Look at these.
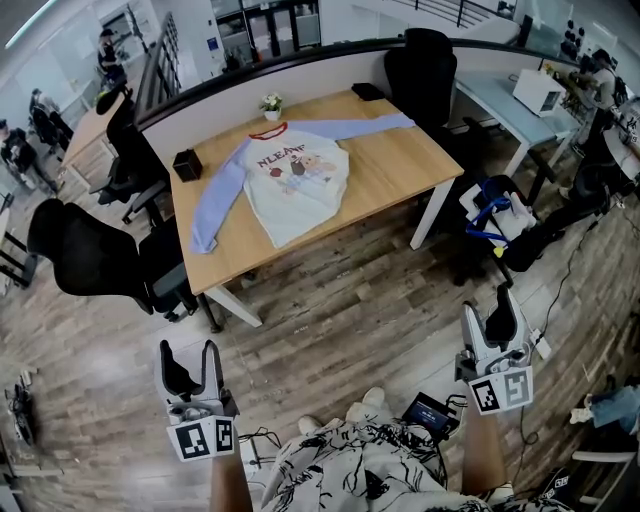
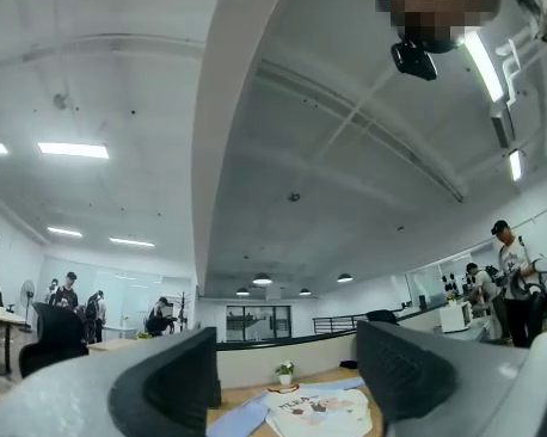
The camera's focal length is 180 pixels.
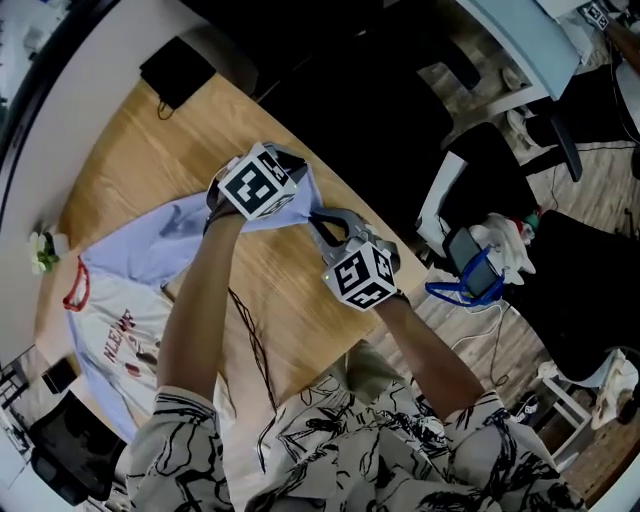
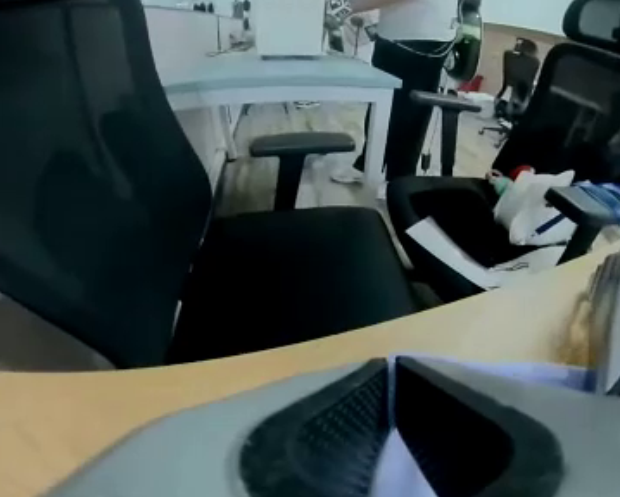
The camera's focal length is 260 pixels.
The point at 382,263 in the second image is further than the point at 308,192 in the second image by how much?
1.82 meters

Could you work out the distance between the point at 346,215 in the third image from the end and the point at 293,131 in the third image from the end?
2.70 meters

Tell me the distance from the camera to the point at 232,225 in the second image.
4.49 meters

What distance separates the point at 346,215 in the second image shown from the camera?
4.40 meters

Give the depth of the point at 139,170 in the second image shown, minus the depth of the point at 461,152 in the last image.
1.01 meters

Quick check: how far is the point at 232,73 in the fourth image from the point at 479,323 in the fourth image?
0.85 meters

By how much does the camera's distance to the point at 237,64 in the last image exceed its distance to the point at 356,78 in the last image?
0.17 meters

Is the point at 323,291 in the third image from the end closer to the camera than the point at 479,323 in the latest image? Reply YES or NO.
NO

